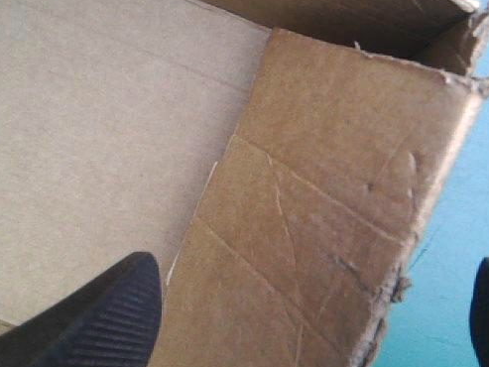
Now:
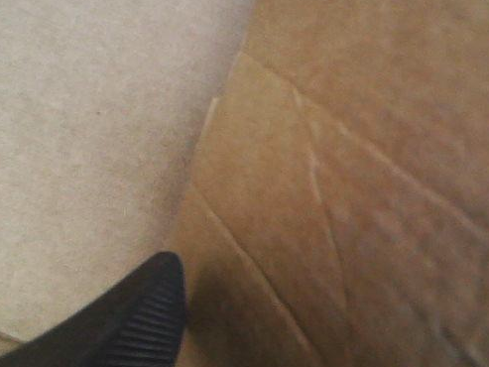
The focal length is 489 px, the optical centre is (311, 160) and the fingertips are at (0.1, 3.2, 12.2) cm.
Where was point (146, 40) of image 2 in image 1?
[177, 128]
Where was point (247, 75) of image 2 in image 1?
[238, 148]
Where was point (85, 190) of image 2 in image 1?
[127, 228]
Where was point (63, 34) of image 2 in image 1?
[122, 124]
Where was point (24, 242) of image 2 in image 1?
[79, 267]
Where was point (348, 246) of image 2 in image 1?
[296, 233]
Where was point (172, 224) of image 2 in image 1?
[182, 244]
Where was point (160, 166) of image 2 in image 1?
[180, 210]
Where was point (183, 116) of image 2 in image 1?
[198, 177]
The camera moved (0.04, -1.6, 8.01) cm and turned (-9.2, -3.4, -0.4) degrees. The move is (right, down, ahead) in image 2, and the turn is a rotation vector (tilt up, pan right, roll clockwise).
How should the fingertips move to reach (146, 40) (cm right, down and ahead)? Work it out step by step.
Same point in image 1: (177, 128)
Lens distortion: small
Corrected for the turn = (177, 128) rotated by (9.2, 3.4, 0.4) degrees = (206, 48)
Disparity in x = 206 - 146 = 60 px
Pixels from centre = 206 - 311 = -105 px
Depth = (focal length * move right - pixels from centre * move ahead) / disparity = (489 * 0.04 - (-105) * 8.01) / 60 = (19.56 - (-841.05)) / 60 = 860.61 / 60 = 14.3 cm
Right of the camera = (x - centre x) * depth / focal length = (146 - 311) * 14.3 / 489 = -4.8 cm
Down from the camera = (y - centre y) * depth / focal length = (40 - 160) * 14.3 / 489 = -3.5 cm
From the fingertips = (right, down, depth) - fingertips = (-4.8, -3.5, 14.3) - (0.1, 3.2, 12.2) = (-4.9, -6.7, 2.1) cm
Is that point where the fingertips would close? no
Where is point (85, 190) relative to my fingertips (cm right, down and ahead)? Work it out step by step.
Same point in image 1: (127, 228)
Lens distortion: small
Corrected for the turn = (127, 228) rotated by (9.2, 3.4, 0.4) degrees = (161, 147)
Disparity in x = 161 - 85 = 76 px
Pixels from centre = 161 - 311 = -150 px
Depth = (focal length * move right - pixels from centre * move ahead) / disparity = (489 * 0.04 - (-150) * 8.01) / 76 = (19.56 - (-1201.5)) / 76 = 1221.06 / 76 = 16.1 cm
Right of the camera = (x - centre x) * depth / focal length = (85 - 311) * 16.1 / 489 = -7.4 cm
Down from the camera = (y - centre y) * depth / focal length = (190 - 160) * 16.1 / 489 = 1.0 cm
From the fingertips = (right, down, depth) - fingertips = (-7.4, 1.0, 16.1) - (0.1, 3.2, 12.2) = (-7.5, -2.2, 3.9) cm
Is that point where the fingertips would close? no
